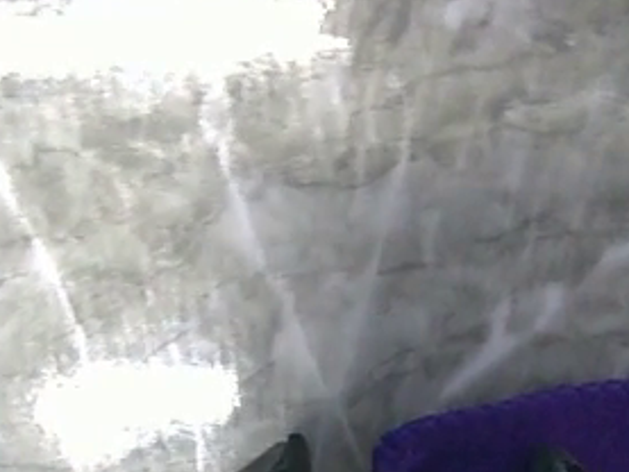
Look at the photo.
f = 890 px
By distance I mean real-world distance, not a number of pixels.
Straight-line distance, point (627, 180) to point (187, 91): 67 mm.
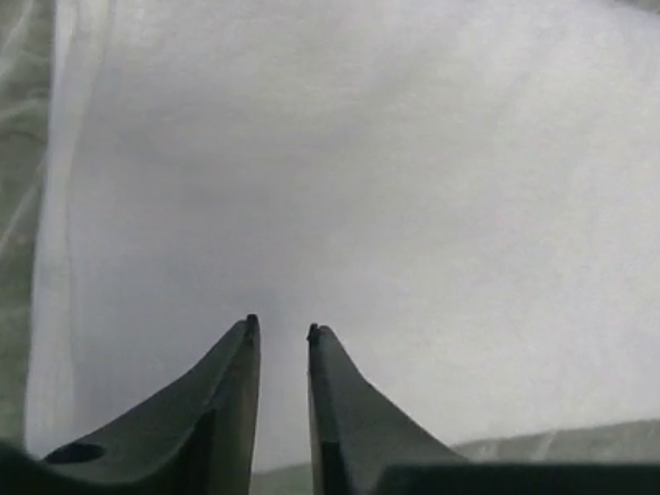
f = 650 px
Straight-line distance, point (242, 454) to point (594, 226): 198 mm.
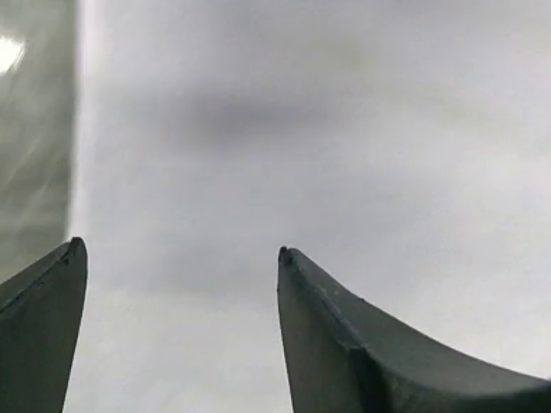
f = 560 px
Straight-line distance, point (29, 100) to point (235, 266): 118 mm.
